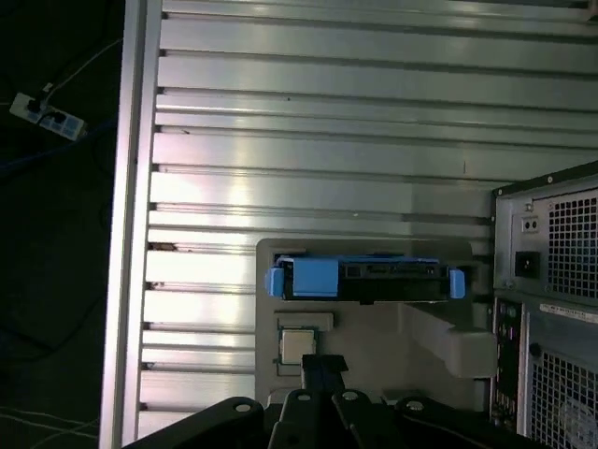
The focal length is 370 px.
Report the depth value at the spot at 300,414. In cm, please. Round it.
about 10 cm
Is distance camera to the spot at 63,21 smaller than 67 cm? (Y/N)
N
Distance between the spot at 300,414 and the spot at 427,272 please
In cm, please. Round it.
about 15 cm
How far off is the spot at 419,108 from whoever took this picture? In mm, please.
about 388 mm
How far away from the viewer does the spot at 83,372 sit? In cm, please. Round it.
about 116 cm
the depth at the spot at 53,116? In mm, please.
about 1184 mm
